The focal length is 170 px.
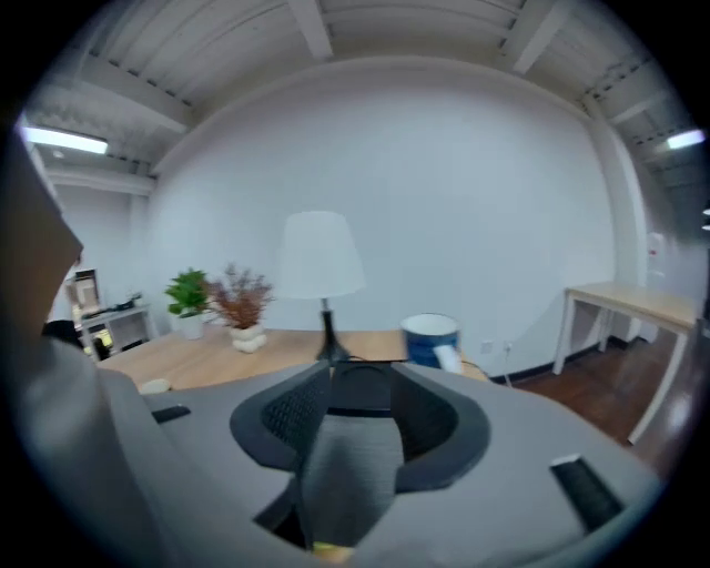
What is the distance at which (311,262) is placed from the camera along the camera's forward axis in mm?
313

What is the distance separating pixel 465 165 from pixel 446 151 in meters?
0.14

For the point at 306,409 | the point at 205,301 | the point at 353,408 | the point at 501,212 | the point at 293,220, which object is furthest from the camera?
the point at 501,212

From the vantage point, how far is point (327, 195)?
0.95 metres

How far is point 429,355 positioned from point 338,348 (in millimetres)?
292

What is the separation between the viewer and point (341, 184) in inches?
36.40

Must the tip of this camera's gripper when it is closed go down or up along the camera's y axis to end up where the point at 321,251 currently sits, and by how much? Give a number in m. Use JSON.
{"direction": "up", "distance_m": 0.113}

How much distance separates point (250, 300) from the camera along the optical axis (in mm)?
448

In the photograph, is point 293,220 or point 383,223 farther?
point 383,223

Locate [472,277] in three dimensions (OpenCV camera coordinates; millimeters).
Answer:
(679, -24, 863)

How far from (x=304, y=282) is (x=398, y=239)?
0.73 m

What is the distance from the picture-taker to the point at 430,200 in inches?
33.44

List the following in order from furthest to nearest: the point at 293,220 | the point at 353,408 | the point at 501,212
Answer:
the point at 501,212 → the point at 293,220 → the point at 353,408

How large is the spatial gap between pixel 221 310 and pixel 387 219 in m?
0.88

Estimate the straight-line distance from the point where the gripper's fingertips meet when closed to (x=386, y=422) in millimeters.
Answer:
135

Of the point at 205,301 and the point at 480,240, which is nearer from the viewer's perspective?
the point at 205,301

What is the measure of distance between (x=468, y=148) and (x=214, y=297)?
1483mm

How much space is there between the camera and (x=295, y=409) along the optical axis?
0.07 meters

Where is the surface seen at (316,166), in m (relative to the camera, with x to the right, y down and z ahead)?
(-0.251, -0.739, 0.934)

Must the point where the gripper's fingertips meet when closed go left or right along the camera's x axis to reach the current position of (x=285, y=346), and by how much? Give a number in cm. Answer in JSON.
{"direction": "left", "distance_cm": 22.4}

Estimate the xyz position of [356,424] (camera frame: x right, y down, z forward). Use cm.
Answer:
(0.1, 16.8, 16.2)

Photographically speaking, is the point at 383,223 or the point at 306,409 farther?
the point at 383,223

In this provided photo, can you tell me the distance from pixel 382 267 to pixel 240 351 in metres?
0.78

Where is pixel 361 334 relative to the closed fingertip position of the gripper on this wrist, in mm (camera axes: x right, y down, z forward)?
(25, 131, 464)

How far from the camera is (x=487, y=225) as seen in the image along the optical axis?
805mm

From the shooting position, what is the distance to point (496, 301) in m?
0.85

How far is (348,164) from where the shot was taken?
0.90 m
